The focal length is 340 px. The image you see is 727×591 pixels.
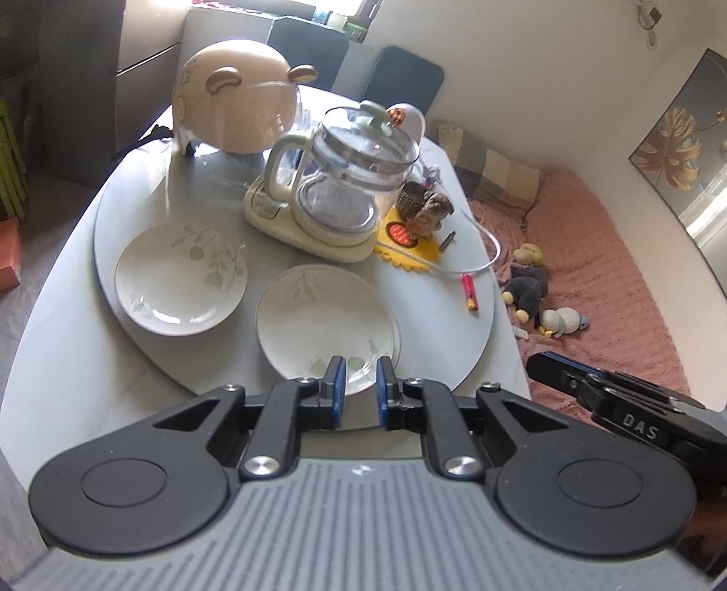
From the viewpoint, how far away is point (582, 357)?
1.312 m

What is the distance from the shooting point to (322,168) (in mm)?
450

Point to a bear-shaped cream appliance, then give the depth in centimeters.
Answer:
(237, 104), 46.4 centimeters

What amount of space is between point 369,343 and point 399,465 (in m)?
0.430

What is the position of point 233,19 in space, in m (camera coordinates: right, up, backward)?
(-0.615, 1.291, -1.177)

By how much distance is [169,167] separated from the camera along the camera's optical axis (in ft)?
1.806

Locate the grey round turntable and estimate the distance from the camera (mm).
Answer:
[423, 358], 530 mm

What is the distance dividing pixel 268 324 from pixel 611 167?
7.105 ft

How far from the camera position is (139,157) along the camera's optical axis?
536 millimetres

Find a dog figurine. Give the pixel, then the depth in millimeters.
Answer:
(426,214), 647 millimeters

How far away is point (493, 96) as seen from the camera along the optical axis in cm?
155.8

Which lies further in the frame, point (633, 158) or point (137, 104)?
point (633, 158)

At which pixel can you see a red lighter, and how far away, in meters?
(470,292), 0.663 meters

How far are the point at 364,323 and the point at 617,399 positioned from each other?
38.5cm

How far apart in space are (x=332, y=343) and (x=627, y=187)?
78.15 inches

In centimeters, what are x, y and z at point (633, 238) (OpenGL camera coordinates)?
(147.2, 27.4, -141.9)

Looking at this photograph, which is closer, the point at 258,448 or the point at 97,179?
the point at 258,448

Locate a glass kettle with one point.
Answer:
[345, 182]

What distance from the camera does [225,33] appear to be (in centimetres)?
122.5

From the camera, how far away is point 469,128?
172.3 centimetres

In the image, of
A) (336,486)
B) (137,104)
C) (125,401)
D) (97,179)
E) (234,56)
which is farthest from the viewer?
(97,179)

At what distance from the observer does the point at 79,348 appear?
0.337 metres
